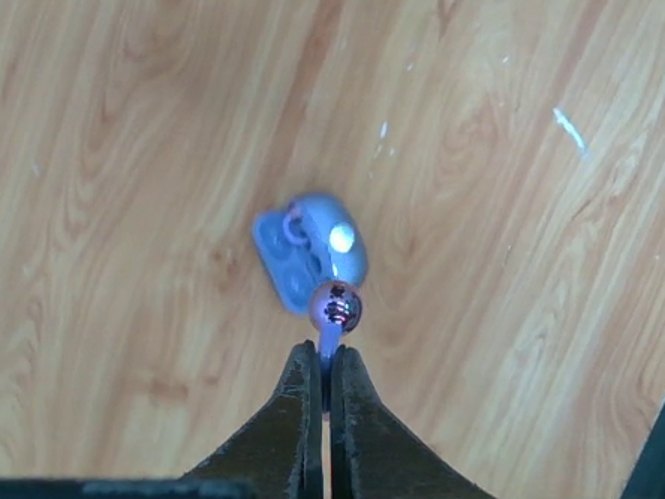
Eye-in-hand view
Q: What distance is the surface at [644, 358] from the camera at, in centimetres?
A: I'd say 37.4 centimetres.
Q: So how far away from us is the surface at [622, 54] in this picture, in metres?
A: Approximately 0.367 metres.
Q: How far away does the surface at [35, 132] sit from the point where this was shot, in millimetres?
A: Around 407 millimetres.
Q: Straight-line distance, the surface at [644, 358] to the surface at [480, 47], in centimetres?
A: The distance is about 20.4 centimetres.
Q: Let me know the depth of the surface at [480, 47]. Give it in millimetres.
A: Roughly 375 millimetres.
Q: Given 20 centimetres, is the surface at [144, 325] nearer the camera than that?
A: no
